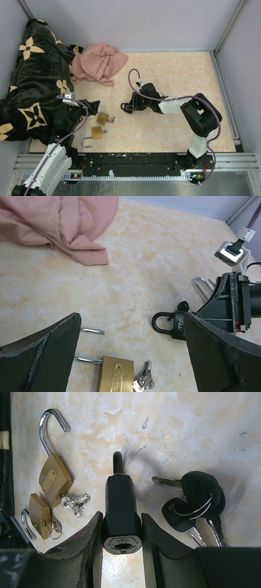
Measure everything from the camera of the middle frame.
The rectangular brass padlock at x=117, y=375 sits 6 inches from the gripper's fingertips.
